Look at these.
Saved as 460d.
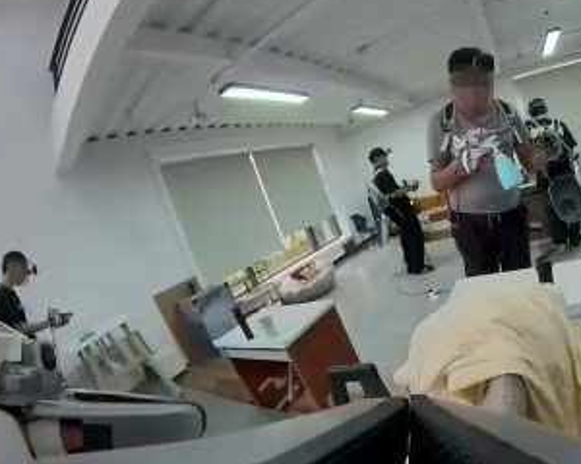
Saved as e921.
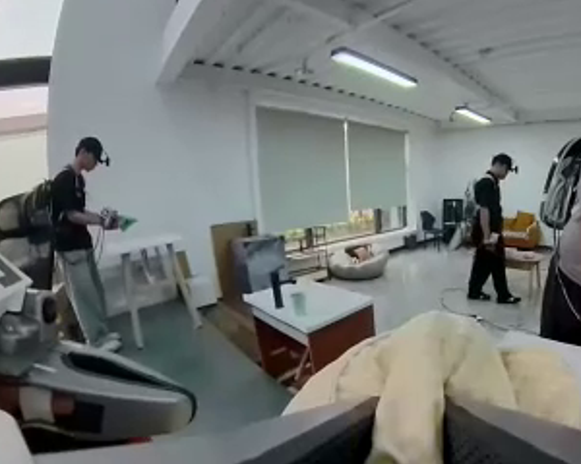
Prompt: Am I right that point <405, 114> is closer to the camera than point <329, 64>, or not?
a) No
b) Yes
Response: a

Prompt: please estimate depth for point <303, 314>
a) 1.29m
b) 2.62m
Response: a

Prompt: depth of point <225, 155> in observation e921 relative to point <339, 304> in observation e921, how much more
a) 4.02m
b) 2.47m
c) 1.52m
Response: b

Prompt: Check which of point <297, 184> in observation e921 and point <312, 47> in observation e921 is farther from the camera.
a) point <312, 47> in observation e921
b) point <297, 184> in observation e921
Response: b

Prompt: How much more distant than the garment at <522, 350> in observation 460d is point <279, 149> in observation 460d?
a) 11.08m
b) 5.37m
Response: b

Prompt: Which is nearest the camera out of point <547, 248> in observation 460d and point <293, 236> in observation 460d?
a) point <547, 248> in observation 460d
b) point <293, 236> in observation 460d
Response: a

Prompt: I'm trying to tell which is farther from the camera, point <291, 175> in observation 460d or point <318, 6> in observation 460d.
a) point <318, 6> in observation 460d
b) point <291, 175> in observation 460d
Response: b

